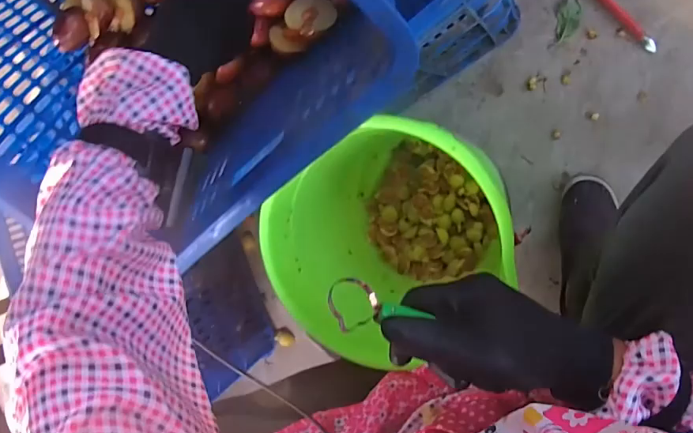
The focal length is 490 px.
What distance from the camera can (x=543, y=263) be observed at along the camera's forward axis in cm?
66.3

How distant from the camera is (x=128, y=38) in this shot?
538mm

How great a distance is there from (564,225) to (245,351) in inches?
22.17

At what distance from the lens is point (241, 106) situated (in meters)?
0.537

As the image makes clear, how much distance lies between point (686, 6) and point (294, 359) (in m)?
0.888

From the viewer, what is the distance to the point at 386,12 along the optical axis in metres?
0.282

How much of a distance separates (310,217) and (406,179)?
0.173 meters

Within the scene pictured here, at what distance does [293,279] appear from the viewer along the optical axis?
0.574m

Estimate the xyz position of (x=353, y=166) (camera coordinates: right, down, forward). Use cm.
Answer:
(1.0, -7.1, 69.2)

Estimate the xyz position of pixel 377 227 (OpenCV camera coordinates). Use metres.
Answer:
(0.047, 0.017, 0.729)

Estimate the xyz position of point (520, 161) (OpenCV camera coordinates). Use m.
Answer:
(0.243, -0.080, 0.650)

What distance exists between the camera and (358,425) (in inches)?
18.02

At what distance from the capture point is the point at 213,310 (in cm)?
79.3

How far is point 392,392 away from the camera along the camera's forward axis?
480mm

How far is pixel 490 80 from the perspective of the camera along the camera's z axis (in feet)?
2.130
